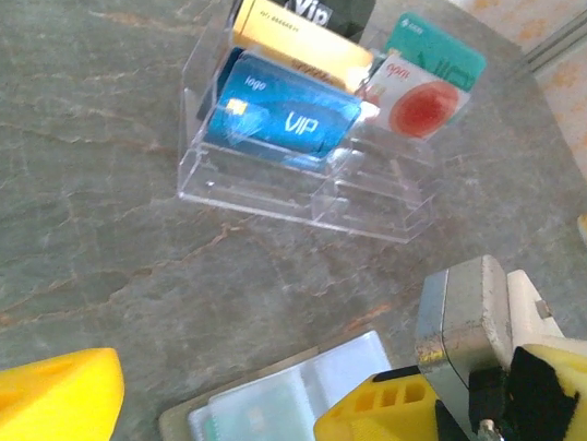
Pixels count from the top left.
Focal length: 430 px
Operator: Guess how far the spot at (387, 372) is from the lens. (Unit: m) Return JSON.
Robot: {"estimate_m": 0.202}
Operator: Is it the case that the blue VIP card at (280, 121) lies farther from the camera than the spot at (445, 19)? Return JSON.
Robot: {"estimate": false}
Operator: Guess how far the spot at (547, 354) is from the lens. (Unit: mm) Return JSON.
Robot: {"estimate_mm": 81}
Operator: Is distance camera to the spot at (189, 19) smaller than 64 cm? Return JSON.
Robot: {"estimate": true}
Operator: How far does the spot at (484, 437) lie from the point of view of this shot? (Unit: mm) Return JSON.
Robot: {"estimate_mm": 103}
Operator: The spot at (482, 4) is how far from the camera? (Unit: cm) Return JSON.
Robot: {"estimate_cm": 70.9}
